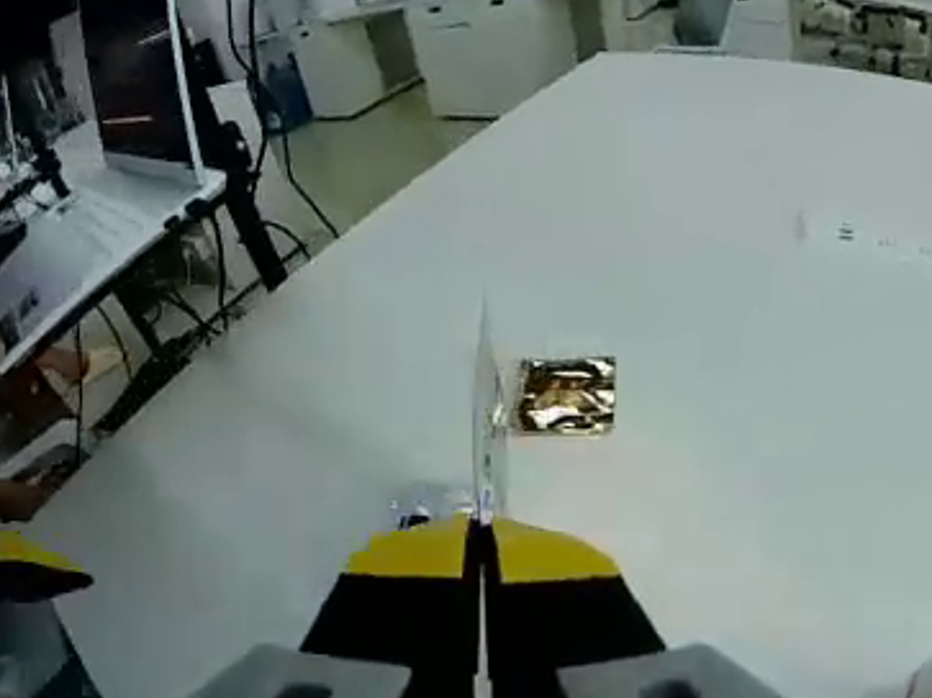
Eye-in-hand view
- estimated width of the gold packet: 2.4 inches
